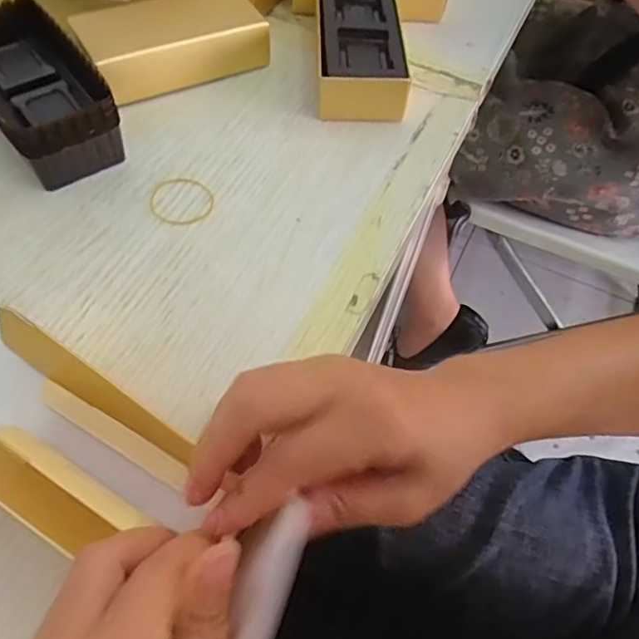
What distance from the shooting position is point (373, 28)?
0.369m

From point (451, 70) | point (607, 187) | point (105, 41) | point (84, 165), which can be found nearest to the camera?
point (84, 165)

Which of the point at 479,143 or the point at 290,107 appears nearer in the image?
the point at 290,107

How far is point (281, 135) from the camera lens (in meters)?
0.358

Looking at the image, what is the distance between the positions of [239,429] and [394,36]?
0.286m

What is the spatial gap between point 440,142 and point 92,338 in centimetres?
23.6

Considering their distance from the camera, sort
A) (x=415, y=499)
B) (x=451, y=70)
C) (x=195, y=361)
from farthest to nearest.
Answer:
(x=451, y=70) > (x=195, y=361) > (x=415, y=499)

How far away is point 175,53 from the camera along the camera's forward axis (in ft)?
1.163

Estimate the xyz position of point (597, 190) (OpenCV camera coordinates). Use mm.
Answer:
(316, -147, 651)

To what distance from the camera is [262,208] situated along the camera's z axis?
1.066 feet

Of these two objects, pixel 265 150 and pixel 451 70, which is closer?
pixel 265 150

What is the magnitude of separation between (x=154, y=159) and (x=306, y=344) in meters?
0.150

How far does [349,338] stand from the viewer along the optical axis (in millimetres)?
285

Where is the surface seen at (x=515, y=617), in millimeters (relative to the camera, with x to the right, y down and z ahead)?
(114, 173, 342)

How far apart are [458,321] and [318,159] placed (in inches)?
24.74

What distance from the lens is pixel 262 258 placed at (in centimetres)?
30.7

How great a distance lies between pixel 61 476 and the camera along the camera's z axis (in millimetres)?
236

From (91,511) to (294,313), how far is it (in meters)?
0.125

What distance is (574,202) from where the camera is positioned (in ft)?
2.224

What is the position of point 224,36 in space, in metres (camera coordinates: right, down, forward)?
(-0.060, -0.178, 0.358)

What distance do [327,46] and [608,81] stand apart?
0.487 metres

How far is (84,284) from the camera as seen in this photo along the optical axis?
11.46 inches

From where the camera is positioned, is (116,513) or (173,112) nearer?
(116,513)
